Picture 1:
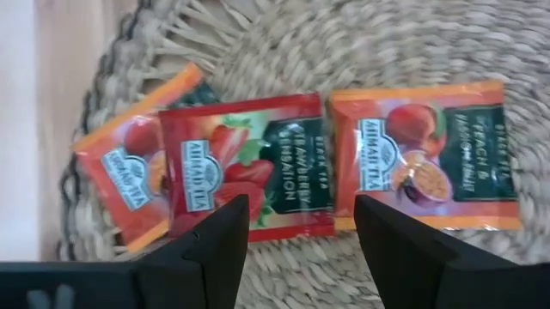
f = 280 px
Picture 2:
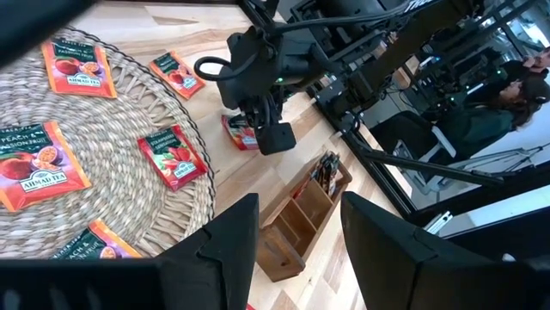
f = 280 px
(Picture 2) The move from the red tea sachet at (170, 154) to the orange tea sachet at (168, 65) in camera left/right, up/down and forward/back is 3.5 cm left, 13.9 cm up and 8.4 cm forward.
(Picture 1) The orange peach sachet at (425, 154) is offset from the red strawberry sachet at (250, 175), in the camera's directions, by 7.7 cm right, 0.9 cm up and 0.1 cm back.
